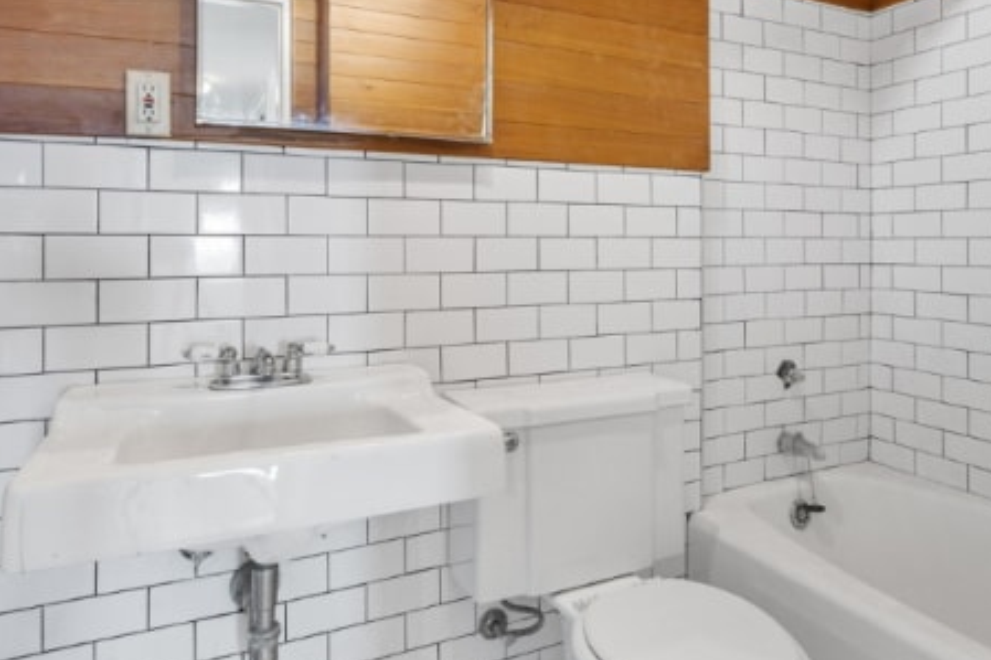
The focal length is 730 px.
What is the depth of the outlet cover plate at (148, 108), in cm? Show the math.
Edges: (148, 70), (148, 138)
True size ≈ 12.8 cm
Size in pixels = 138 - 70 = 68 px
Distance = focal length · true size / size in pixels = 730 · 12.8 / 68 = 137.4 cm
